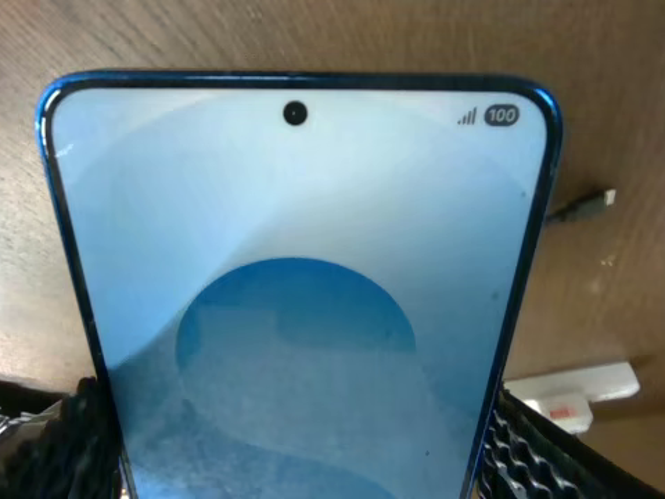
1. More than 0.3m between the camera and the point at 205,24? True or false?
False
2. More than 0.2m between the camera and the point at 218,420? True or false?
False
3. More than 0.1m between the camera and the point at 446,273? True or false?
False
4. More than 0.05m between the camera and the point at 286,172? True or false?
True
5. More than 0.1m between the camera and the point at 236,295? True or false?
False
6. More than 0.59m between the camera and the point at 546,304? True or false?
False
